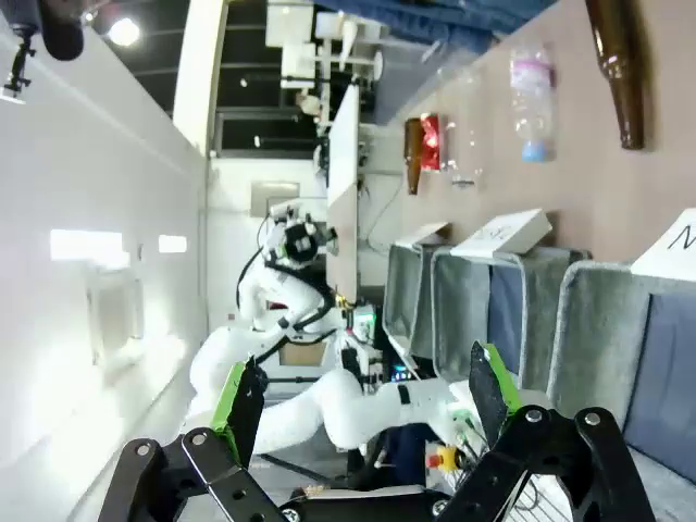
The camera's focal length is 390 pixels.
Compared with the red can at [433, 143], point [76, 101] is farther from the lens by one hundred forty-two centimetres.
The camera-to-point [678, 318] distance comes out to twenty-seven centimetres.
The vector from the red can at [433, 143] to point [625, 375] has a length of sixty-four centimetres.
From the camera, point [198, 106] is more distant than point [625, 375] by four hundred seventy-two centimetres.
